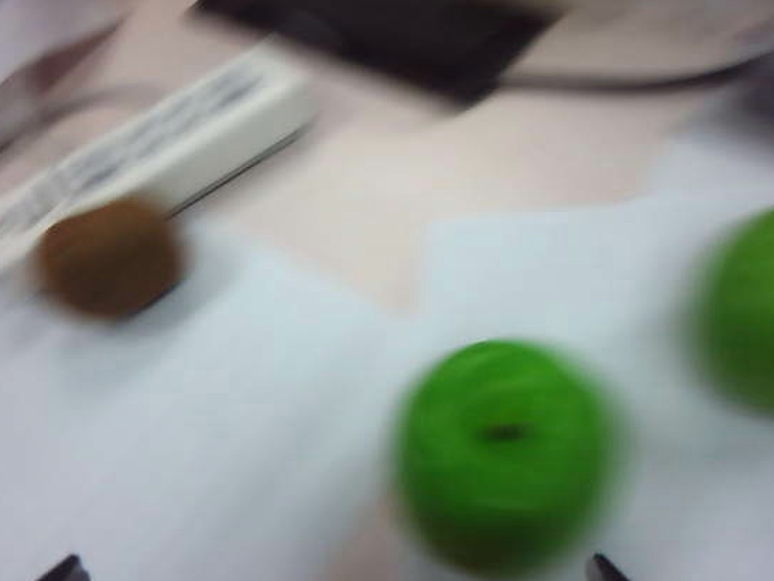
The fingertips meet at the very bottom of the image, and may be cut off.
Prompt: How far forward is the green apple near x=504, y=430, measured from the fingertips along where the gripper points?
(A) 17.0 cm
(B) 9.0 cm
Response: B

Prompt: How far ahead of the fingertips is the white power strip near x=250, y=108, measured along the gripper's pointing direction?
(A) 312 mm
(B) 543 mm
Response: A

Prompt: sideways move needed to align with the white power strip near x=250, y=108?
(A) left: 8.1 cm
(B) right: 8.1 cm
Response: A

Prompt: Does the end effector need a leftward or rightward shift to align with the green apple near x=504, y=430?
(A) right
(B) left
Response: A

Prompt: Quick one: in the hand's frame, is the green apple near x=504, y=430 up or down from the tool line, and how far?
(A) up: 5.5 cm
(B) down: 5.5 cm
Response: B

